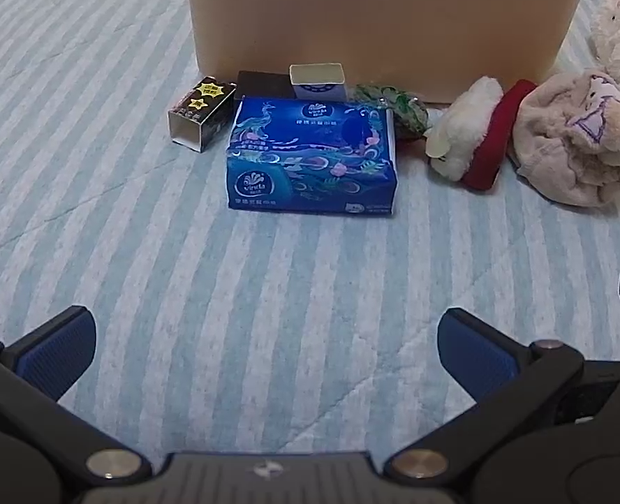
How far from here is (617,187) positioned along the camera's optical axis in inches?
11.14

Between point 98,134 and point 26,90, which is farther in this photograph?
point 26,90

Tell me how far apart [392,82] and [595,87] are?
141 millimetres

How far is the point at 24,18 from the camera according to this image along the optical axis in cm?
42.4

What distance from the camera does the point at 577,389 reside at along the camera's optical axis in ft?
0.286

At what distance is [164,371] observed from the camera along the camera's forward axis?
231 millimetres

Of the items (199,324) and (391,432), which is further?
(199,324)

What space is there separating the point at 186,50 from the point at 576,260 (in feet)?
1.086

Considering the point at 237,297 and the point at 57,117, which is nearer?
the point at 237,297

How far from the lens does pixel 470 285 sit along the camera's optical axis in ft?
0.882

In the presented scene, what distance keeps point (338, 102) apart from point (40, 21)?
324 mm

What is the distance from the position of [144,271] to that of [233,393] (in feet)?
0.272

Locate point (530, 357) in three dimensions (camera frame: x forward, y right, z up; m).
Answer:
(0.101, 0.046, -0.023)

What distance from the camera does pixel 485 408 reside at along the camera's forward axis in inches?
3.07

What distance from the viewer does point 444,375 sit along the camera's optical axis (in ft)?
0.780

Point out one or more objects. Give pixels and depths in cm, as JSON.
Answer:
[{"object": "blue tissue pack", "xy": [313, 166], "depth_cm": 27.0}, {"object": "small white box", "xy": [318, 80], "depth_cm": 29.4}, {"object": "white-and-red plush", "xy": [474, 138], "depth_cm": 28.1}, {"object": "tan bin", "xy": [380, 12], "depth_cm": 29.8}, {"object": "small black starred box", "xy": [202, 114], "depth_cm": 31.2}, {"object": "beige plush", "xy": [579, 138], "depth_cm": 27.1}]

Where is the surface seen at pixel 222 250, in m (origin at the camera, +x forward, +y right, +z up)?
(0.274, -0.046, 0.001)

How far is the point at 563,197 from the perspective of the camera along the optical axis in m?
0.299
